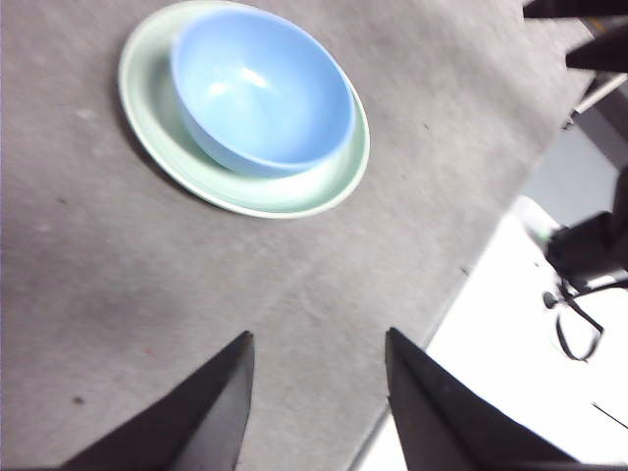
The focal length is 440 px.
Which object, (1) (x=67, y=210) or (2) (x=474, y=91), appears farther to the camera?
(2) (x=474, y=91)

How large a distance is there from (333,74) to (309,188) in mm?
98

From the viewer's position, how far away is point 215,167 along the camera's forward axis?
33.9 cm

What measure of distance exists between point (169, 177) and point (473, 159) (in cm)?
32.7

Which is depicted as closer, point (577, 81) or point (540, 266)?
point (540, 266)

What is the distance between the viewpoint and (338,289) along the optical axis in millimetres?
350

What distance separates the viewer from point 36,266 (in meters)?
0.261

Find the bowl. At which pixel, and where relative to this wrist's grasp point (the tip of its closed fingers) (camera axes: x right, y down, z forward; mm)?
(262, 90), offset (-52, -156, 266)

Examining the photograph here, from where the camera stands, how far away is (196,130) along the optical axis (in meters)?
0.296

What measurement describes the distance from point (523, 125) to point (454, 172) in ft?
0.539

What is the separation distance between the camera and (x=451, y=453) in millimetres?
76

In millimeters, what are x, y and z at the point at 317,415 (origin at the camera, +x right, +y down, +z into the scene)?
(-3, 122, 304)

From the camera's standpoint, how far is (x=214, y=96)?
363 mm

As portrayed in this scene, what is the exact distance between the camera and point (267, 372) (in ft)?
0.983

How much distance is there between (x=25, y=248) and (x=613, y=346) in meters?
0.539

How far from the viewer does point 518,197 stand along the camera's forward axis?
0.500 metres

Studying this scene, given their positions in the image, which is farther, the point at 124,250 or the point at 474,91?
the point at 474,91

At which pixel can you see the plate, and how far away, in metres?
(295,191), 0.369 metres

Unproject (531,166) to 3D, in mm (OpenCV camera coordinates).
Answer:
(251, -84, 535)
